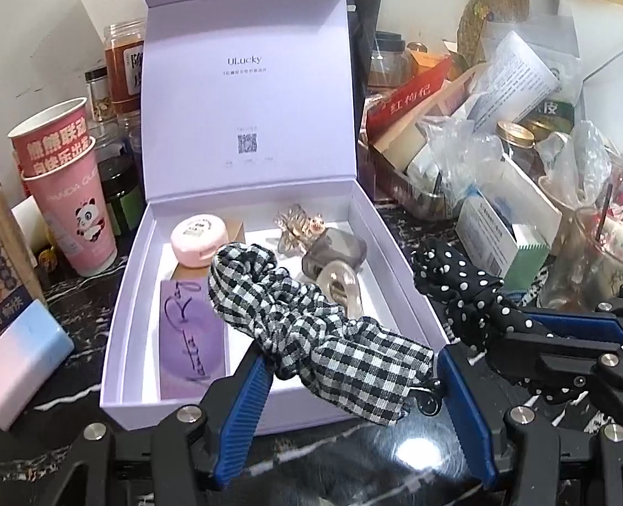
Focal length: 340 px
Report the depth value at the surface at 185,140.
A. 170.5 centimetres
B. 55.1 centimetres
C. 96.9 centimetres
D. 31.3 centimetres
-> D
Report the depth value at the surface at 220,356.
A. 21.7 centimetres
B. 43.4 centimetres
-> A
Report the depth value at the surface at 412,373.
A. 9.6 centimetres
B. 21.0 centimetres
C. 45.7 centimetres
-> A
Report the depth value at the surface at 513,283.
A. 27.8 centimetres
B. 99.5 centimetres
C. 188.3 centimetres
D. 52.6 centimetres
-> A
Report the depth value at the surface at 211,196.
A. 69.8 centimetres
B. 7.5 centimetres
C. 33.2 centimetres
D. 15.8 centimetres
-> C
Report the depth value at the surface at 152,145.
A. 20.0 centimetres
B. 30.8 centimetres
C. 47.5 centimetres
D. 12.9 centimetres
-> B
